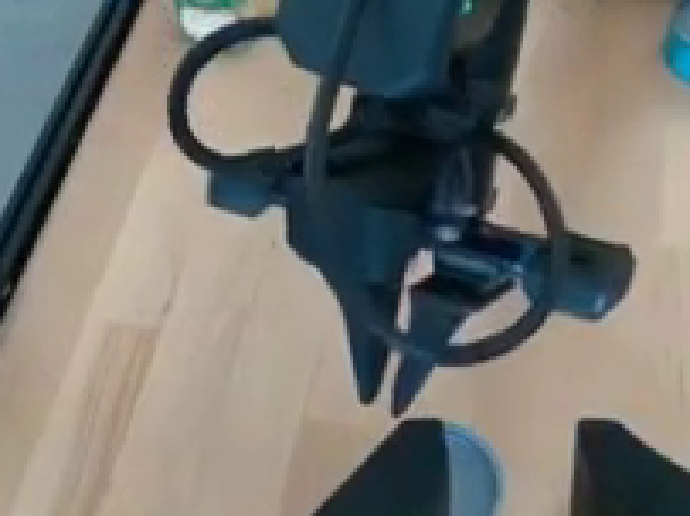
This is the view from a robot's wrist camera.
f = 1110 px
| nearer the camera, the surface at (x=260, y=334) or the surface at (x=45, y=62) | The surface at (x=260, y=334). |
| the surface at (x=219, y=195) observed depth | 0.484 meters. |
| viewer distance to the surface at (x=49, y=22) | 1.901 meters. |
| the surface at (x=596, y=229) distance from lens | 0.685 meters. |
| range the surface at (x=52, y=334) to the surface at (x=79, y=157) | 0.135 meters. |
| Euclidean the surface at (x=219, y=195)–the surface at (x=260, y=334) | 0.183 meters. |
